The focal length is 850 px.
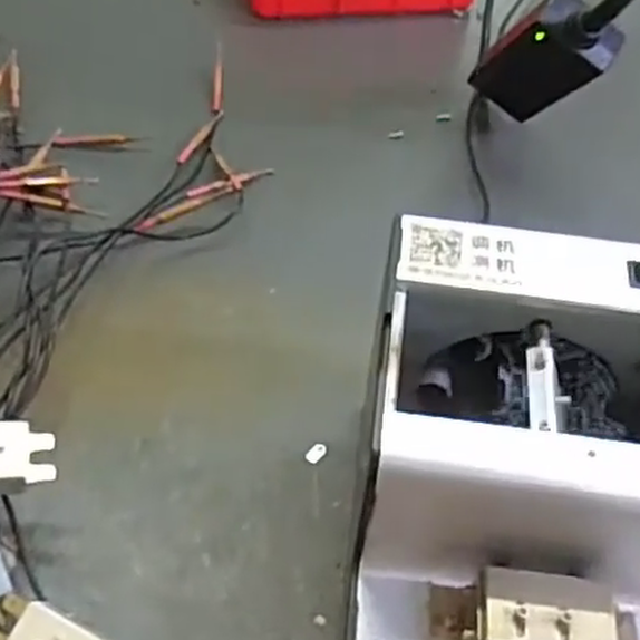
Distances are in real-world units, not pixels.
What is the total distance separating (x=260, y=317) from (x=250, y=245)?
0.176 ft

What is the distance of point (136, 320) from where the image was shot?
0.489 meters

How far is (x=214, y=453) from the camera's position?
44.3cm

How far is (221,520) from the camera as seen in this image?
1.378 ft

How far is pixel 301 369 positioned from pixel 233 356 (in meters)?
0.040

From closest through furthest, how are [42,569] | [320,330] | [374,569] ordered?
1. [374,569]
2. [42,569]
3. [320,330]

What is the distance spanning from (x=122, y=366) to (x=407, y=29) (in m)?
0.393

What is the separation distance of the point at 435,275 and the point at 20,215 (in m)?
0.293

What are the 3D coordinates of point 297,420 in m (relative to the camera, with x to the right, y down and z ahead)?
(-0.012, 0.053, 0.452)

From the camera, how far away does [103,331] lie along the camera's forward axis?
1.584 feet

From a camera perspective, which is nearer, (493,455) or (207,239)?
(493,455)

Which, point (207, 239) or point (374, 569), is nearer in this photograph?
point (374, 569)

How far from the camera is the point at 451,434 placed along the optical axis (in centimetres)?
28.6

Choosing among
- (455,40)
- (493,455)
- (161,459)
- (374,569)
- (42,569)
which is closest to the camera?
(493,455)

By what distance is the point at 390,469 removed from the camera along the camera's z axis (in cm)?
28.0

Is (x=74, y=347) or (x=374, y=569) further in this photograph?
(x=74, y=347)

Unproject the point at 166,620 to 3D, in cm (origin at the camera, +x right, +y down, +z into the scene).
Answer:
(-6.9, 13.5, 38.9)

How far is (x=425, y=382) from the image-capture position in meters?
0.387

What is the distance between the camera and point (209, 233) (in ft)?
1.729

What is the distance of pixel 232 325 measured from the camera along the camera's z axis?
0.491 meters

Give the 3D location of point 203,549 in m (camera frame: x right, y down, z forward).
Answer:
(-0.055, 0.109, 0.411)

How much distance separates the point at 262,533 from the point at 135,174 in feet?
0.851
